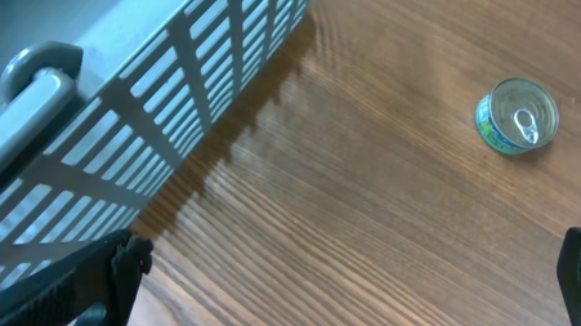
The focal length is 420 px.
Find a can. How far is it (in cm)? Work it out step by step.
Position in the image: (518, 115)
Edges: (490, 146), (546, 90)
Size in pixels = √((546 − 490)² + (146 − 90)²) = 79 px
Real size ≈ 8.2 cm
Distance = focal length × real size ÷ size in pixels = 420 × 8.2 ÷ 79 = 43.6 cm
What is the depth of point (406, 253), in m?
0.38
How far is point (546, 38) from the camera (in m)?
0.50
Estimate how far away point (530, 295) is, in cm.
38.7
